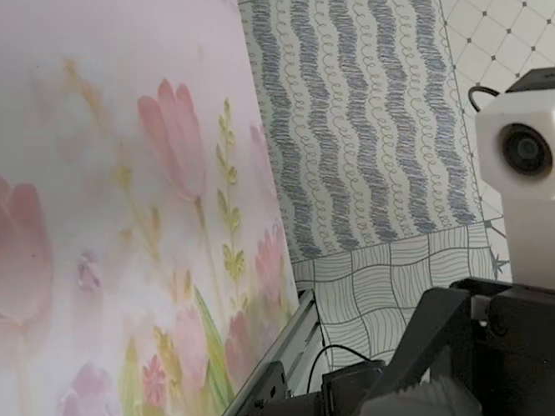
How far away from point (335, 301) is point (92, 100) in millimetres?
524

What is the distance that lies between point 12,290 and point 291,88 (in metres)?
0.559

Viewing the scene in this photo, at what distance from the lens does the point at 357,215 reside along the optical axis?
813mm

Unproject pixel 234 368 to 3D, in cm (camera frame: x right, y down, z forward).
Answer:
(-3.1, 13.2, 54.1)

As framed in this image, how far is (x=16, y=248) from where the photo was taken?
317 mm

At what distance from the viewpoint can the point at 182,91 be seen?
1.755 ft

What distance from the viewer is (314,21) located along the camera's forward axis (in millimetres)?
794

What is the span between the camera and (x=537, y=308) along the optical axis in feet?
0.644

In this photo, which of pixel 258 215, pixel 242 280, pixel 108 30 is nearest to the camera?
pixel 108 30

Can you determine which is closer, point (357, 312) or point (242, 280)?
point (242, 280)

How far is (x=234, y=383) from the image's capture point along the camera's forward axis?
0.536 metres

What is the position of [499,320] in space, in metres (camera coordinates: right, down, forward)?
(0.087, 0.041, 0.211)

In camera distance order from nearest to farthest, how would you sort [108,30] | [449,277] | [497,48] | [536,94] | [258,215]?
1. [536,94]
2. [108,30]
3. [258,215]
4. [497,48]
5. [449,277]

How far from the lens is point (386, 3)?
76.2 cm

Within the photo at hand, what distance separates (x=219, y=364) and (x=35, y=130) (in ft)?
0.813

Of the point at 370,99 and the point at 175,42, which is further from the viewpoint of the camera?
the point at 370,99

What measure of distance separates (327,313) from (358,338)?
0.057m

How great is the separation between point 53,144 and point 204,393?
22.0cm

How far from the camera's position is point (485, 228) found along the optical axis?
2.507ft

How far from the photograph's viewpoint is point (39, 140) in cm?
34.5

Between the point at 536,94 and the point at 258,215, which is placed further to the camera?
the point at 258,215

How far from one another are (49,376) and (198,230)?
0.203m

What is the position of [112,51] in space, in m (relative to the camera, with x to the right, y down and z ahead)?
(-0.112, -0.107, 0.430)
